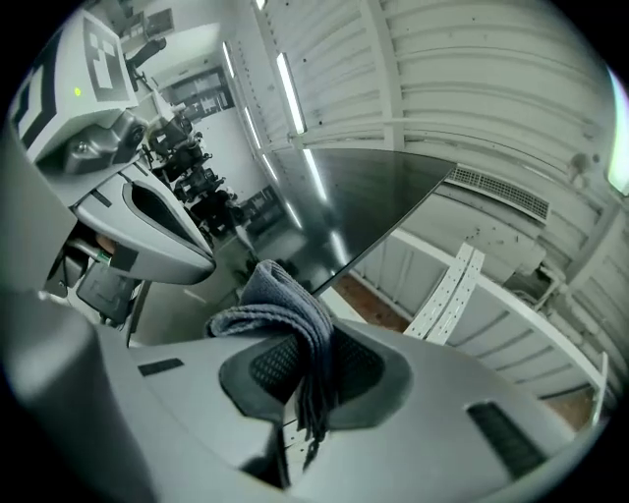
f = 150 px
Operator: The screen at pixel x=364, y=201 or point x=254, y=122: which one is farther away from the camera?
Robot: Point x=254, y=122, I'd say.
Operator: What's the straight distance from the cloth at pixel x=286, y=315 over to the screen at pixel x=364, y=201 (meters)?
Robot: ~0.16 m
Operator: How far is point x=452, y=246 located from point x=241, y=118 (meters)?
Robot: About 6.57 m.
